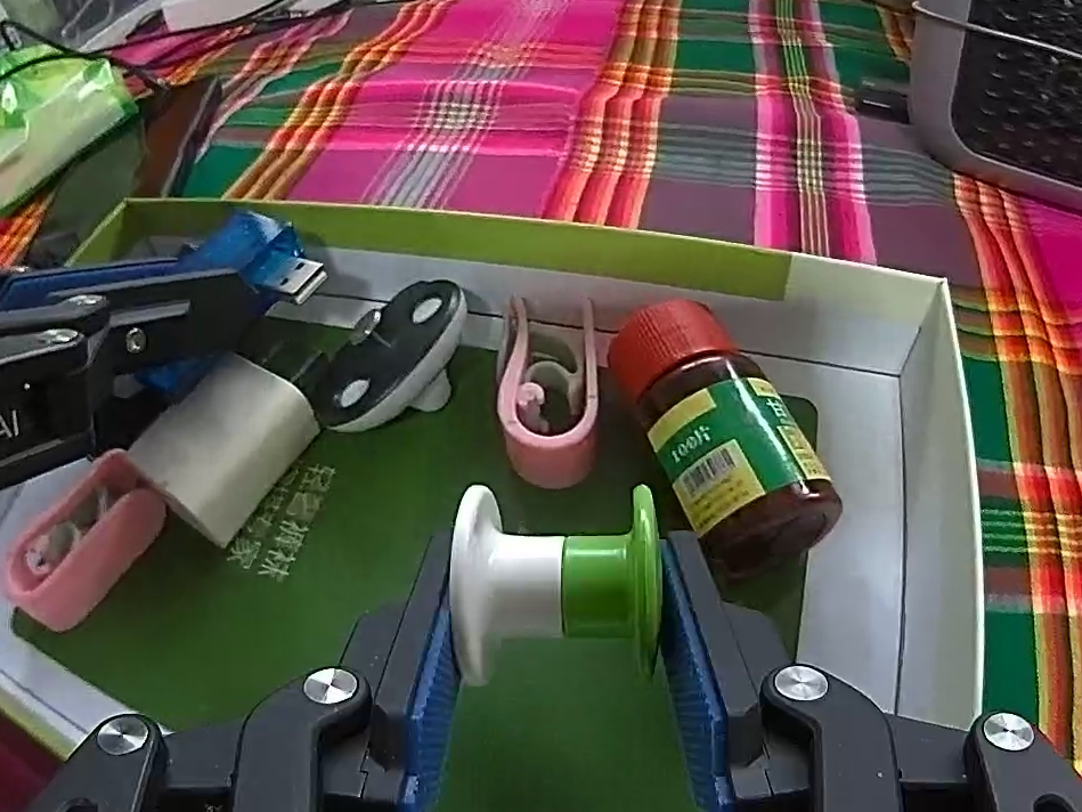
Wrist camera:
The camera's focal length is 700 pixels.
Is the grey heater closer to the image's right edge than to its left edge? Yes.
If the brown bottle located at (754, 487) should be pushed away from the grey heater, do the fingers go on its right or left side in the camera image? Right.
Taking image rows numbered from the bottom, is the row of the brown bottle located at (754, 487) minus the row of the grey heater positive or negative? Negative.
